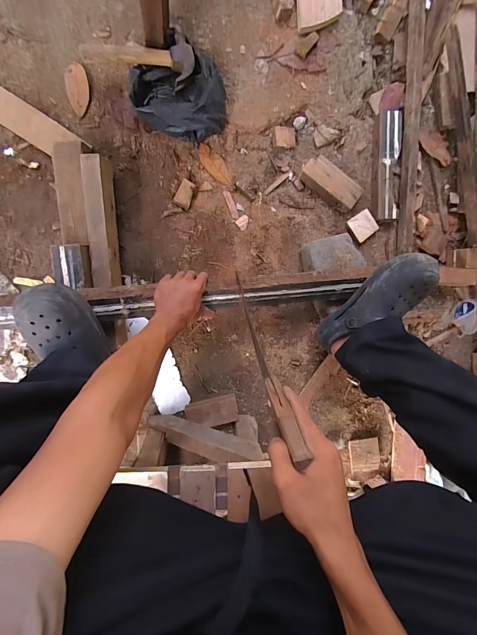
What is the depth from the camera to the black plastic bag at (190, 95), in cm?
63.2
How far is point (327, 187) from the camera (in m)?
0.689
